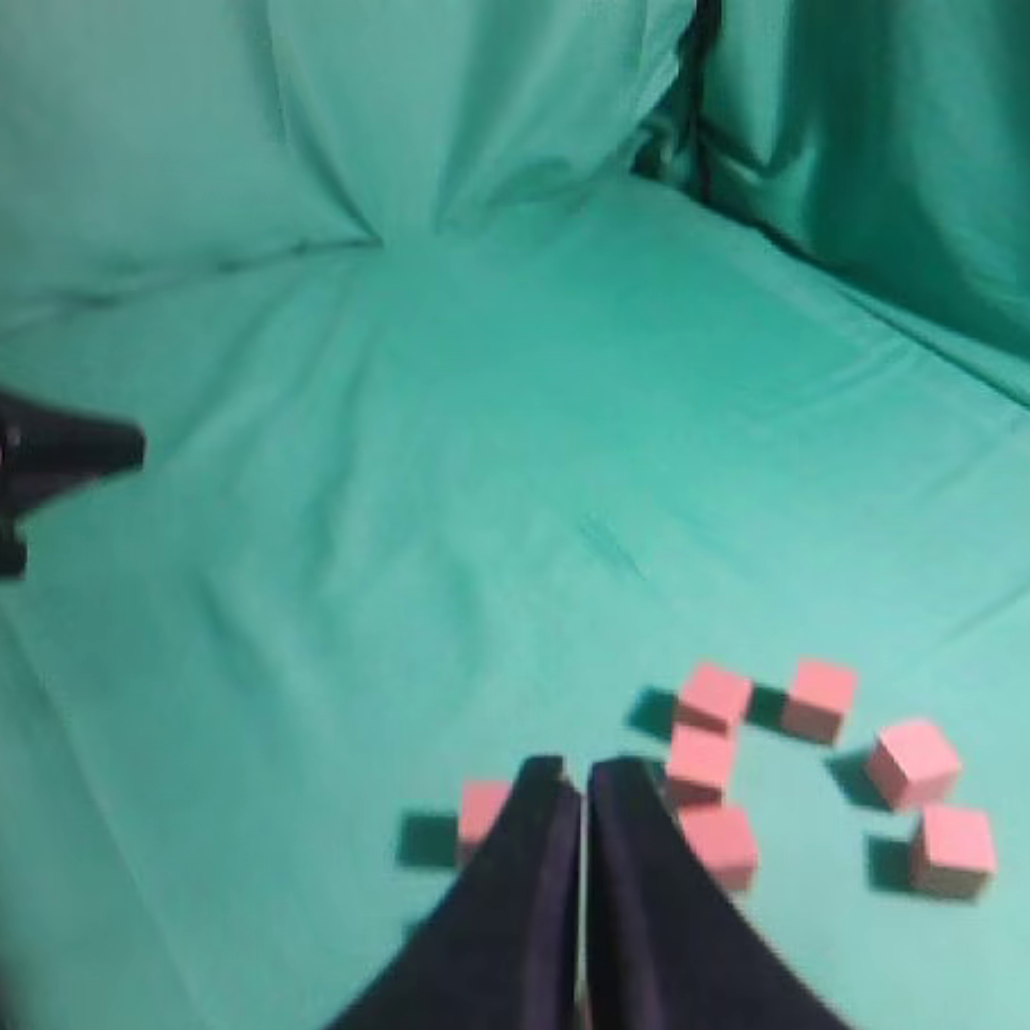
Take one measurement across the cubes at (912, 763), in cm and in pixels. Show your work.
True span ≈ 4.3 cm
Edges: (869, 778), (953, 750)
Apparent span = √((953 - 869)² + (778 - 750)²) = 89 px
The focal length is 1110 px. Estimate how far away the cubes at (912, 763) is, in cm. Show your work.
Distance = focal length × true span / apparent span = 1110 × 4.3 / 89 = 53.6 cm
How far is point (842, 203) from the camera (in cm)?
95.1
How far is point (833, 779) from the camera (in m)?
0.556
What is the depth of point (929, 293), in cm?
91.3
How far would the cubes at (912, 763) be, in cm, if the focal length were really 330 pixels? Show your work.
Distance = focal length × true span / apparent span = 330 × 4.3 / 89 = 15.9 cm
